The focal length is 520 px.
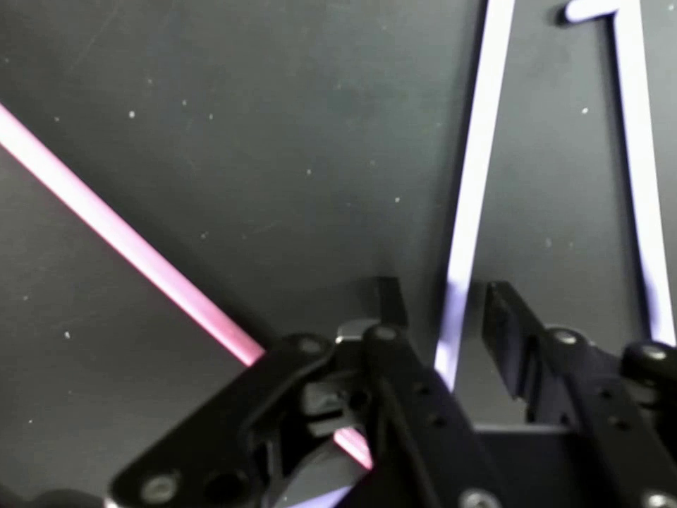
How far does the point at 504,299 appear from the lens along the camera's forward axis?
0.152 m

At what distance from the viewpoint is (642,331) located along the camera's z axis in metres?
0.179

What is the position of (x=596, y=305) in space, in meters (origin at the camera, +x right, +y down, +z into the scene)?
(0.089, 0.018, 0.175)

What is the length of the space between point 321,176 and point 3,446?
0.138 metres

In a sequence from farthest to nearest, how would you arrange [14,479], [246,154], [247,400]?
1. [14,479]
2. [246,154]
3. [247,400]

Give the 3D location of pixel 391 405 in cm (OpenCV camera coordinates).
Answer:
(1.0, 2.8, 9.5)

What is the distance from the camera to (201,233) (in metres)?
0.160

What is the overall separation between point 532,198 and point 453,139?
0.107ft

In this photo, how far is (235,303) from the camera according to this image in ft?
0.545

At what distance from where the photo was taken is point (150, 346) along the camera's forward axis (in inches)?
6.62

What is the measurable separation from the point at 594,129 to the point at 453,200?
0.160 feet

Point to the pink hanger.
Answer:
(74, 190)

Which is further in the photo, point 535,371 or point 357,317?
point 357,317

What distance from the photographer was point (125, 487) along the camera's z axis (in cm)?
8.0

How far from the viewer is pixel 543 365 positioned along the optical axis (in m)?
0.119

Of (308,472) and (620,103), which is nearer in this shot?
(620,103)

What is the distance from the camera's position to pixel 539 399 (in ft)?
0.407

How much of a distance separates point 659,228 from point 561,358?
81 millimetres
